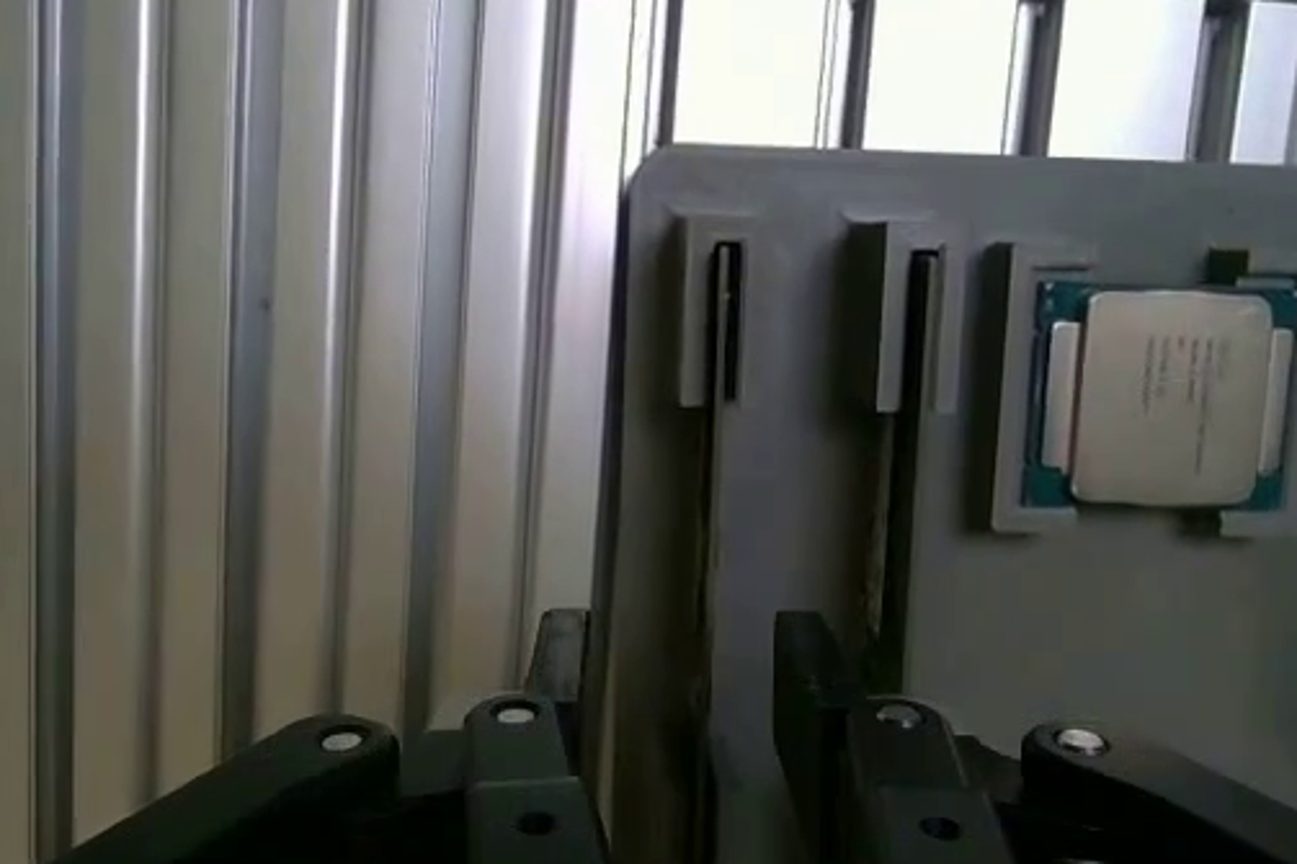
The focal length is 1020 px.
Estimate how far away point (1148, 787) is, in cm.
9.3
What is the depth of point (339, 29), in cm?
20.7
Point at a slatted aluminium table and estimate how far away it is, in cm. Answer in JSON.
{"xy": [174, 393], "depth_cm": 21.3}
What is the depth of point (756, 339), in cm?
20.9
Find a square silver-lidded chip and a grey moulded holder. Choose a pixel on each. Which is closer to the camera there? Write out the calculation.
Square silver-lidded chip: at (1169, 398), depth ≈ 19.7 cm
Grey moulded holder: at (1125, 648), depth ≈ 21.8 cm
Comparison: 19.7 < 21.8
Closer to the camera: square silver-lidded chip
